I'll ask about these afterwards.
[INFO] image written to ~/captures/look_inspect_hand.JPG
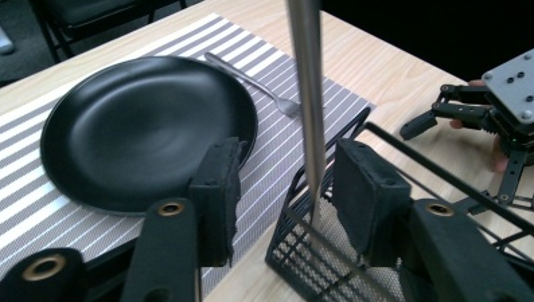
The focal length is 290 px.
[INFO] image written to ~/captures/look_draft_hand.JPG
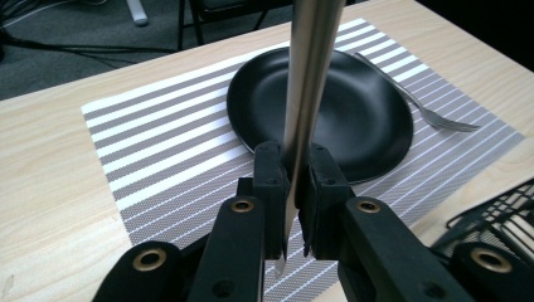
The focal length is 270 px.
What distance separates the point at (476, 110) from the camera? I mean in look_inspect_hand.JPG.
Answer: 29.1 cm or so.
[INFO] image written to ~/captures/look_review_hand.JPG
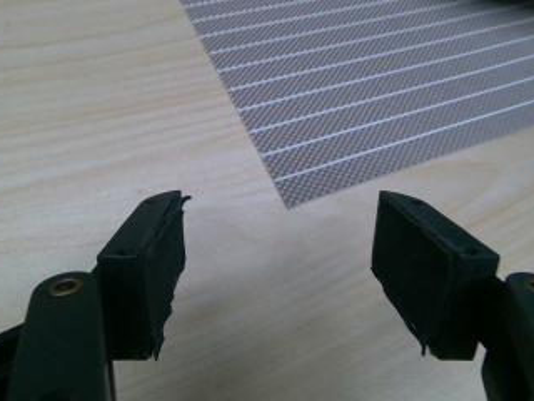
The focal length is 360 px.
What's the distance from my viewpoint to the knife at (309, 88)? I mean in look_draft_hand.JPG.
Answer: Maybe 6.7 cm.
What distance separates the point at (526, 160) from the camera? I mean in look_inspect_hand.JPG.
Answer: Its depth is about 28.0 cm.
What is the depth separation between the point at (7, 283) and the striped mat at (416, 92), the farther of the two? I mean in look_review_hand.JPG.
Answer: 6.4 cm farther.
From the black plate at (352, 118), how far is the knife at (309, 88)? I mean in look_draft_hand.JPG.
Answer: About 27.3 cm, straight-line.
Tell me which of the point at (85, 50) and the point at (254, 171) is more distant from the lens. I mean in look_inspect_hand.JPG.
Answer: It's the point at (85, 50).
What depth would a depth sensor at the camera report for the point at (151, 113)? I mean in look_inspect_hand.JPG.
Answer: Estimated at 32.2 cm.
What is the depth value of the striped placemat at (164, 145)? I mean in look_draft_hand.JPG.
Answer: That's 29.4 cm.
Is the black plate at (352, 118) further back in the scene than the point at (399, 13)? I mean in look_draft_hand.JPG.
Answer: no
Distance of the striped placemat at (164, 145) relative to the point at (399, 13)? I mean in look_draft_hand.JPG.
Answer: They're about 47.3 cm apart.
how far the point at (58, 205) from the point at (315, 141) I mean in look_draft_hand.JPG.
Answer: 25.8 cm
